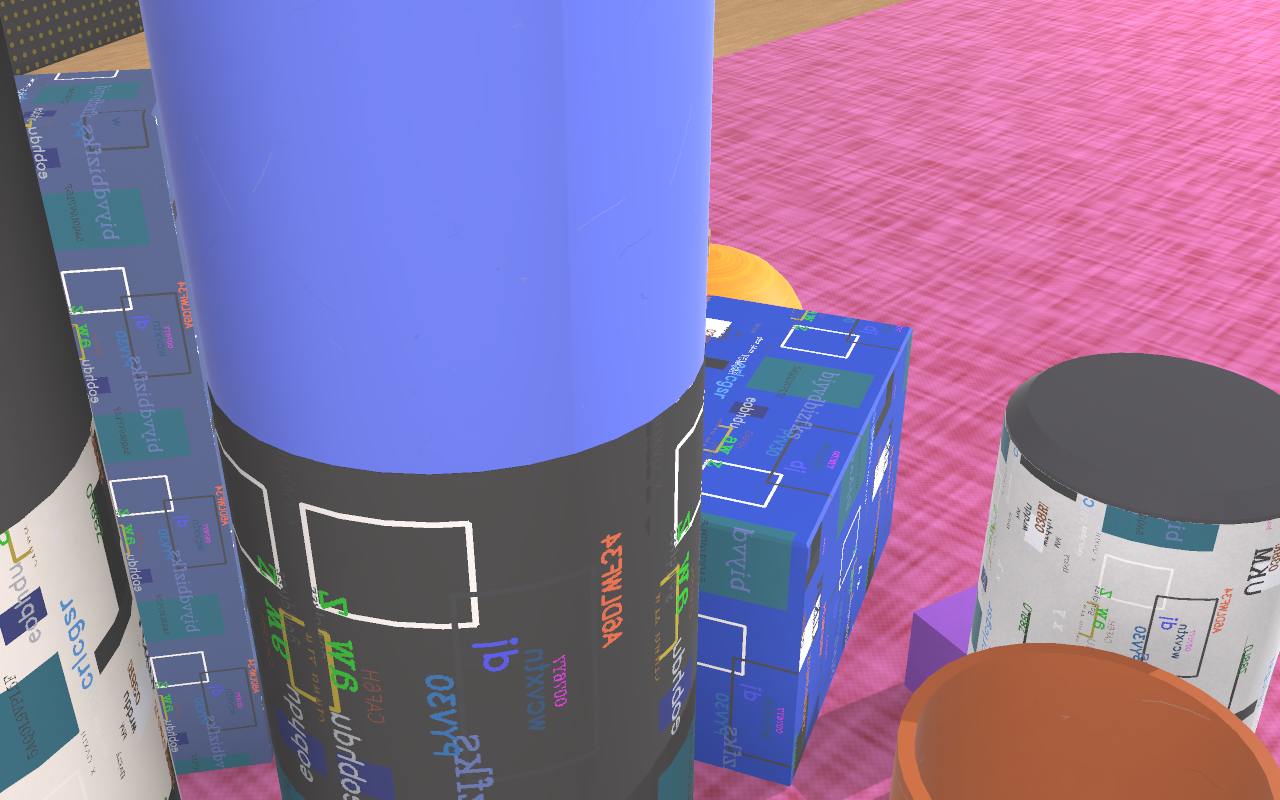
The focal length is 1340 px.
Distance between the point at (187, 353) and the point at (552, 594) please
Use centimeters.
12.7 cm.
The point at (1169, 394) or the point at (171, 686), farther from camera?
The point at (171, 686).
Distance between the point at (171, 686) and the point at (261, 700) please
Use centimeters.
2.3 cm.
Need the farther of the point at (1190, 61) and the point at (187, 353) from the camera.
The point at (1190, 61).
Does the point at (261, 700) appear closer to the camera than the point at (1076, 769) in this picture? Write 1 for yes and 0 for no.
0
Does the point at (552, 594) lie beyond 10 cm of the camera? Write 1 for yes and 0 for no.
1
